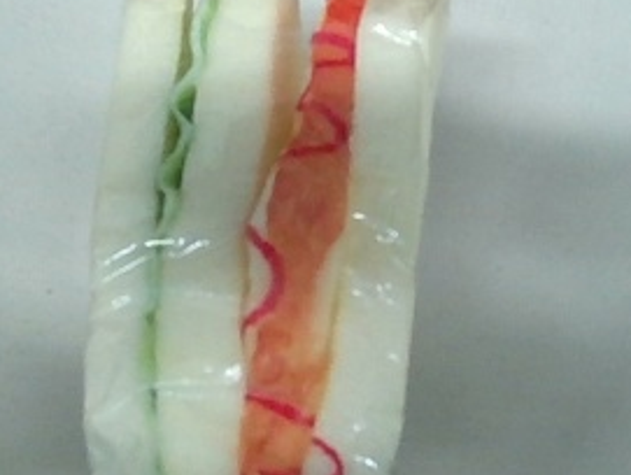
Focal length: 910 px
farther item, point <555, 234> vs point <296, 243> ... point <555, 234>
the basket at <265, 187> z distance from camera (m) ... can't see any basket
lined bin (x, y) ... not in frame
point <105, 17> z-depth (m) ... 0.23
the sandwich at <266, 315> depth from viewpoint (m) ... 0.12
